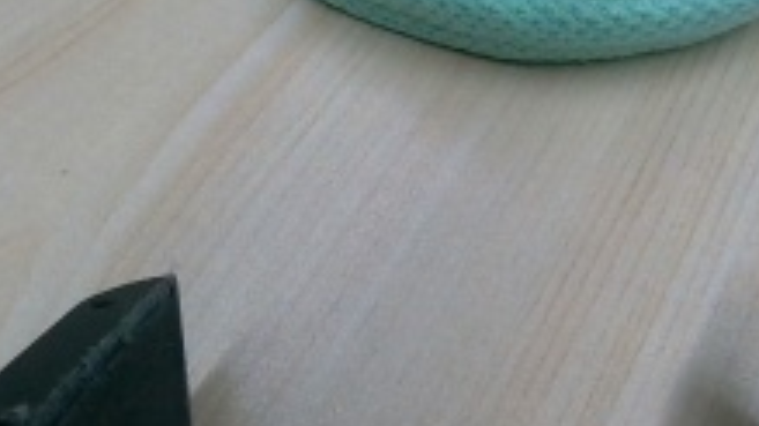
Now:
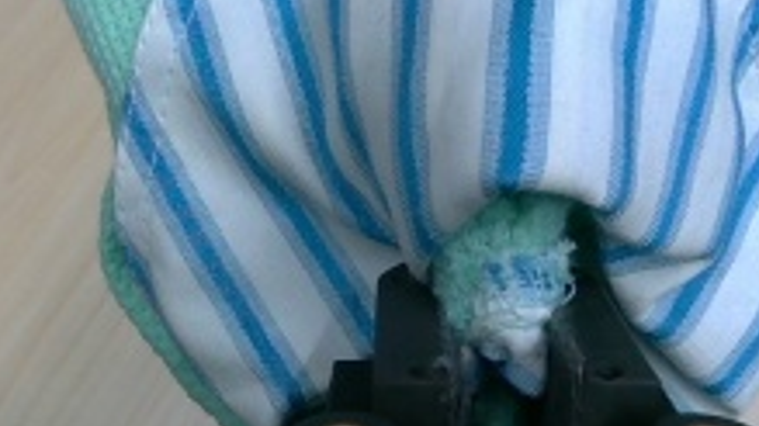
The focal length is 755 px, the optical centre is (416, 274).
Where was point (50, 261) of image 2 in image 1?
out of view
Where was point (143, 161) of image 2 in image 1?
moved
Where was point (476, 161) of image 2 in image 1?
out of view
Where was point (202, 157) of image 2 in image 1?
out of view
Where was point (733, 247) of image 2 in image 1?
out of view
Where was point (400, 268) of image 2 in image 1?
out of view
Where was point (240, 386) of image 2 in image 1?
moved
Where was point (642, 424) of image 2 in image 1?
on the gripper
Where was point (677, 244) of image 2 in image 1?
out of view
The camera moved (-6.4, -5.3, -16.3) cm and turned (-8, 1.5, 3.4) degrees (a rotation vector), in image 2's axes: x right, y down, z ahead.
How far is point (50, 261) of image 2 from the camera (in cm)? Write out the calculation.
In image 1: out of view, so can't triangulate
Estimated depth ≈ 29.0 cm
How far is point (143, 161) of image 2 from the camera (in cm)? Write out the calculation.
In image 1: it moved, so can't triangulate
Estimated depth ≈ 9.7 cm
